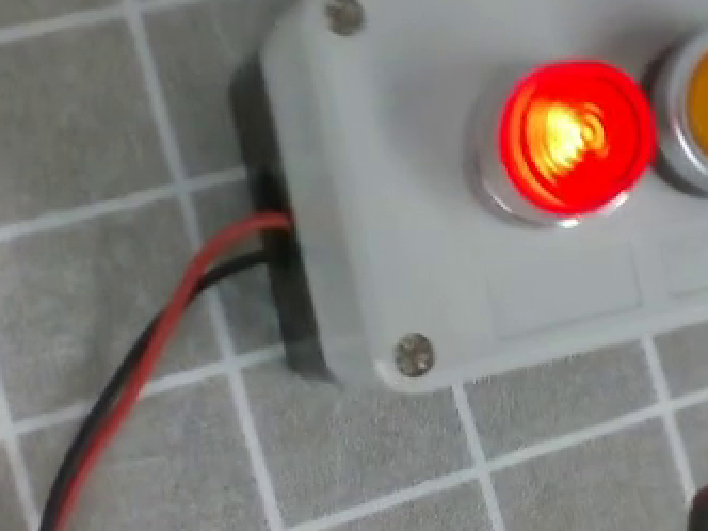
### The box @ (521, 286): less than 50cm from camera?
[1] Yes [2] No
[1]

